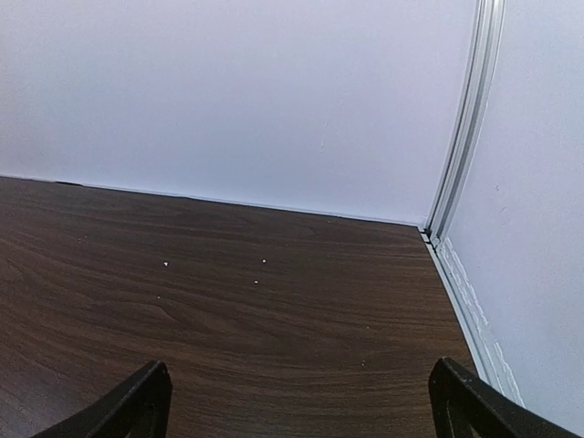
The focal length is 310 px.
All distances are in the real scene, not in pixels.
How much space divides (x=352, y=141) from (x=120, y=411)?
431mm

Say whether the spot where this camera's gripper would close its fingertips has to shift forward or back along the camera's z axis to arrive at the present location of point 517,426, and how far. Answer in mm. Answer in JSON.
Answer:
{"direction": "back", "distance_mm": 45}

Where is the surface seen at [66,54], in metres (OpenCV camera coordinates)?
(-0.409, -0.289, 0.390)

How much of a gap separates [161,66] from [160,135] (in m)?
0.11

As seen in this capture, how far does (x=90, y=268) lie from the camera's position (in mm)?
299

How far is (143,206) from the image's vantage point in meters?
0.43

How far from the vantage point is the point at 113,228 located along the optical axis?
0.37 m

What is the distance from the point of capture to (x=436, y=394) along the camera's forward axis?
8.6 centimetres

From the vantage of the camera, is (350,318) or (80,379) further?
(350,318)

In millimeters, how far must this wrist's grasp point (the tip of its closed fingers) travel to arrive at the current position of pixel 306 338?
179

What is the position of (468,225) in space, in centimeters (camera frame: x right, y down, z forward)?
(24.9, 1.3, 40.1)

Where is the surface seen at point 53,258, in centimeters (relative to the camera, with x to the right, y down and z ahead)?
(-30.1, 5.1, 29.9)

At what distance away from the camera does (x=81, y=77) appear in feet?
1.34

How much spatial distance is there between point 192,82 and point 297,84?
15.8 centimetres

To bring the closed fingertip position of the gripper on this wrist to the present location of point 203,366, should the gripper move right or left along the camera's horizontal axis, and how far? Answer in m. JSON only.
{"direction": "left", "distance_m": 0.077}

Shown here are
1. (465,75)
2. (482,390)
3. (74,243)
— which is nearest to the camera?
(482,390)

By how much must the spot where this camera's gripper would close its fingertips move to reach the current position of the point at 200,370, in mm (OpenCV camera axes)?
(-79, 69, 127)

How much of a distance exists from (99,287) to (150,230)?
4.74 inches

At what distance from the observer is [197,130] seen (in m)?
0.45

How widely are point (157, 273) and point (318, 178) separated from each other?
0.27 meters

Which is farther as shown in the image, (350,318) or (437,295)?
(437,295)

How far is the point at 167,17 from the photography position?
1.207 ft

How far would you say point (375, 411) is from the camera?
20.0cm

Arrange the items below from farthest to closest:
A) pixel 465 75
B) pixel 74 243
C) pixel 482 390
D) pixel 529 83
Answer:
pixel 465 75
pixel 74 243
pixel 529 83
pixel 482 390

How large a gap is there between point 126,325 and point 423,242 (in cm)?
39.2

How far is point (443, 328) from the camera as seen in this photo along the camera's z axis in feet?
0.92
